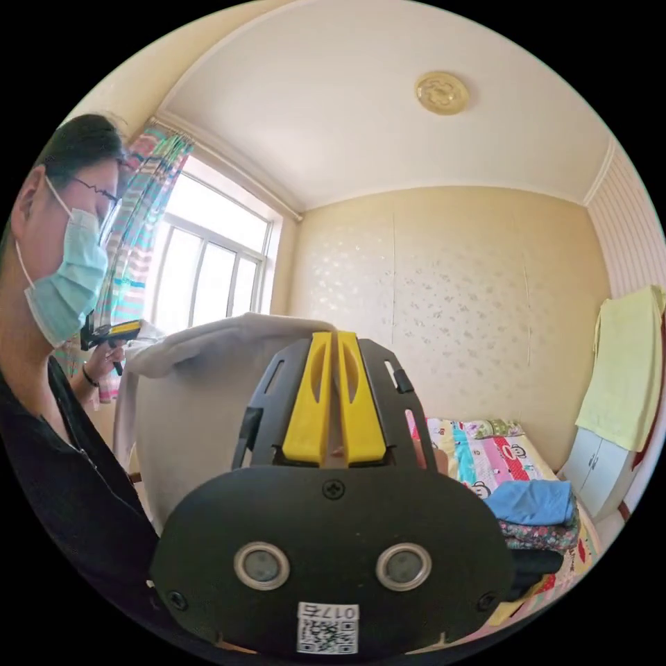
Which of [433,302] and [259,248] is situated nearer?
[433,302]

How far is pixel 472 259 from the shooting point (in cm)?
148.2

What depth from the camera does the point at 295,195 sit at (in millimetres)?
2212

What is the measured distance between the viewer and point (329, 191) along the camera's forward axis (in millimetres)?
2123

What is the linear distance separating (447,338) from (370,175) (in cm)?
199.5

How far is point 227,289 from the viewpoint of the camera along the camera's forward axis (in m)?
2.026

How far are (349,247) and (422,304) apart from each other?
1.108m

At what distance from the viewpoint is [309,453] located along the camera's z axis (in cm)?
5.9

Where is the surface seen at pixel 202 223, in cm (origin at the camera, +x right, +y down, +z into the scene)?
(-142.2, -128.0, 161.8)

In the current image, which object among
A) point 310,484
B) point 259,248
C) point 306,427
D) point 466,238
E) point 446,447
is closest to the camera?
point 310,484

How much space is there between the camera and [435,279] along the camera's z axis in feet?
5.503

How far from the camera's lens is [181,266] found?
1.492 meters

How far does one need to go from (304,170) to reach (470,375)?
9.219 ft

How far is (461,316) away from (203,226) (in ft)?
9.087

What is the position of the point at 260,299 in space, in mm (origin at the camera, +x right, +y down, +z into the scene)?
(-954, -545, 2441)

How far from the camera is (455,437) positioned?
121.5 centimetres

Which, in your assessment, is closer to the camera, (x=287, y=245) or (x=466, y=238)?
(x=466, y=238)

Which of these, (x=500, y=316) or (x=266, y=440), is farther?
(x=500, y=316)

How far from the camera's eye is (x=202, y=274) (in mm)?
1725

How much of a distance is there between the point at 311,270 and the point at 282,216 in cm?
93.1

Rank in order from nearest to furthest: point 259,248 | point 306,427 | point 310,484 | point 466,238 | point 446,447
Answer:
point 310,484 < point 306,427 < point 446,447 < point 466,238 < point 259,248

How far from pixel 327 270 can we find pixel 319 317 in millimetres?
601

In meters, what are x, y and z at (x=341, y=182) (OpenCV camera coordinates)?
(0.117, -1.941, 1.914)
